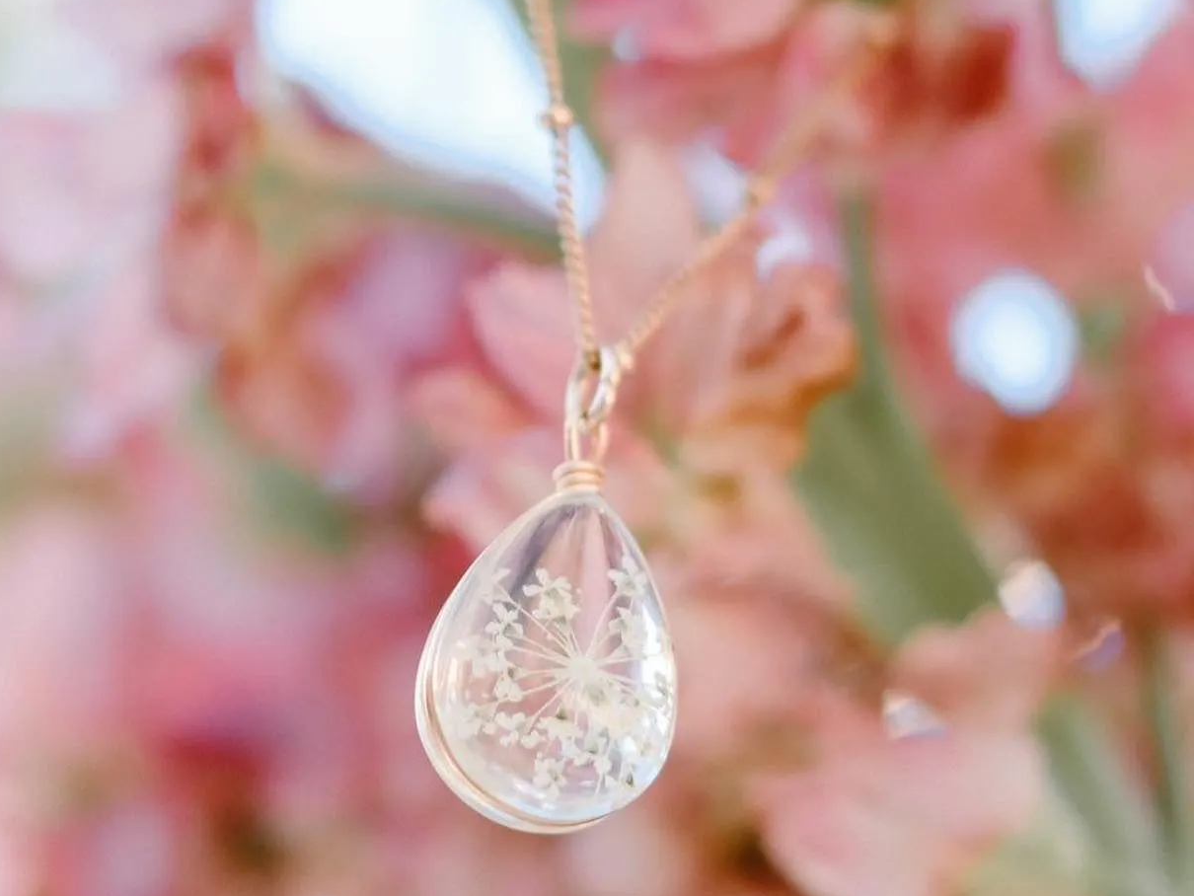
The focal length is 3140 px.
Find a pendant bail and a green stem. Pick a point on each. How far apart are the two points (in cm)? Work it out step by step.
Pendant bail: pixel (590, 407), depth ≈ 20.4 cm
Green stem: pixel (887, 484), depth ≈ 21.4 cm
Gap across the image ≈ 2.1 cm
Depth gap = 21.4 - 20.4 = 1.0 cm
Distance = sqrt(gap across the image^2 + depth gap^2) = sqrt(2.1^2 + 1.0^2) = 2.3 cm
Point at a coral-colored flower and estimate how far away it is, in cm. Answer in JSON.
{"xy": [676, 387], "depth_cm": 21.0}
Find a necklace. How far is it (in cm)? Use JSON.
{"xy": [565, 564], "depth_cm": 19.9}
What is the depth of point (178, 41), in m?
0.234
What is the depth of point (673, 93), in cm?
21.8
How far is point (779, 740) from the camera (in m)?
0.220
